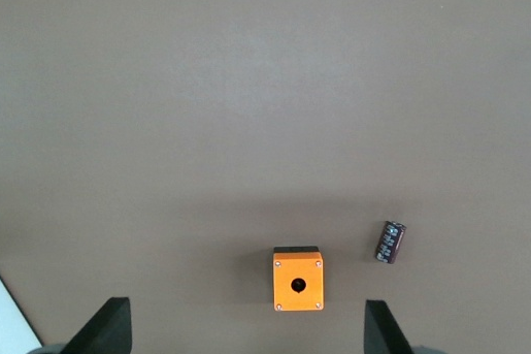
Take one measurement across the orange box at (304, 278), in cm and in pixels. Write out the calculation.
Real size ≈ 7.2 cm
Opposite edges: (273, 278), (323, 278)
Size in pixels = 323 - 273 = 50 px
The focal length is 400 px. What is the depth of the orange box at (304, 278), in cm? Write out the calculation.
Distance from the camera = focal length · real size / size in pixels = 400 · 7.2 / 50 = 57.6 cm
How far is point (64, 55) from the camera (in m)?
0.60
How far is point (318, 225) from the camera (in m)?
0.63
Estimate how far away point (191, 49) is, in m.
0.60
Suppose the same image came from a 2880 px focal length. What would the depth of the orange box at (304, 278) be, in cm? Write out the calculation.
Distance from the camera = focal length · real size / size in pixels = 2880 · 7.2 / 50 = 414.7 cm
